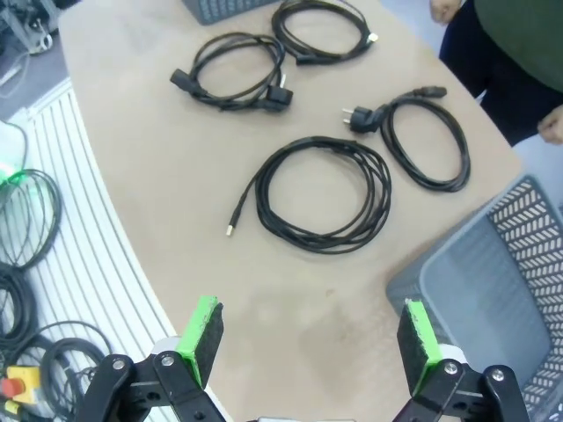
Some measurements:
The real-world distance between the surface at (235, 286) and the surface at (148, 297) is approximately 217 mm.
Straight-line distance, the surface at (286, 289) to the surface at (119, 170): 286 mm.
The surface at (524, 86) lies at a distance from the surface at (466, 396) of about 731 mm.
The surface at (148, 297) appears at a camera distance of 498 mm.
